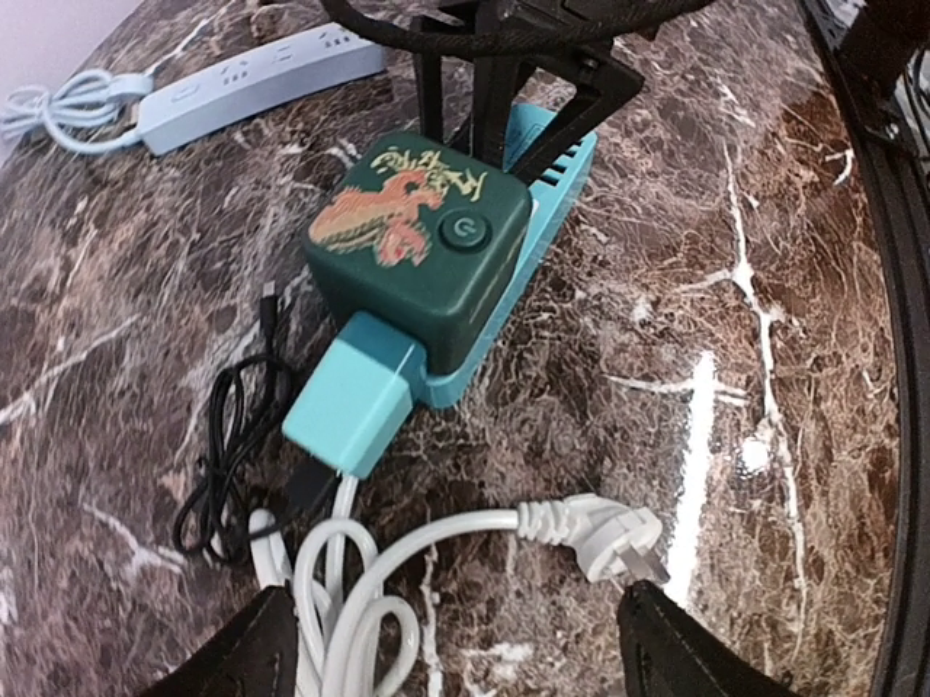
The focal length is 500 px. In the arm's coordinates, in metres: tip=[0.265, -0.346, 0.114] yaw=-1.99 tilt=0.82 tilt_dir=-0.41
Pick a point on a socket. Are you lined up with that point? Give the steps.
Socket: pixel (311, 61)
Where the gripper would land if lowered vertically: (465, 584)
Gap right in the image ≈ -0.090 m
Gap up in the image ≈ 0.286 m
Image right, in the arm's axes = (cos(yaw), sin(yaw)) = (cos(-1.99), sin(-1.99)) = (-0.407, -0.913)
Image up, in the arm's axes = (-sin(yaw), cos(yaw)) = (0.913, -0.407)
Move = gap right · image right + gap up · image up = -0.090 · (-0.407, -0.913) + 0.286 · (0.913, -0.407) = (0.298, -0.034) m
Target = tip + move = (0.265, -0.346) + (0.298, -0.034) = (0.563, -0.380) m
Distance to move = √(0.298² + (-0.034)²) = 0.300 m
Lined up (within 0.02 m)? 0.300 ≥ 0.02, so no
